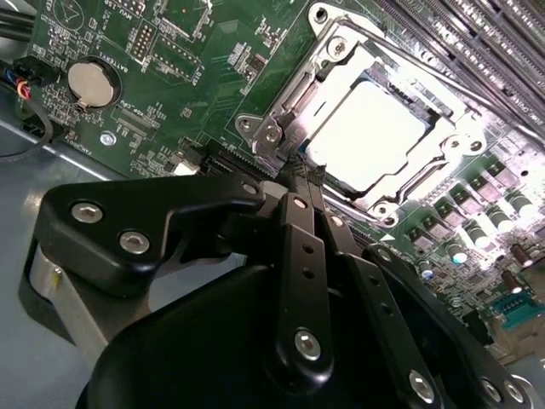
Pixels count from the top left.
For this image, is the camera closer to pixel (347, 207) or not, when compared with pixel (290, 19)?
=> no
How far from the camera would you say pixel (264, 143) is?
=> 160mm
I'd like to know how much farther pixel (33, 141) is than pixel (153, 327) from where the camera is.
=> 102mm
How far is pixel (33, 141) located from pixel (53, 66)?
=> 38mm
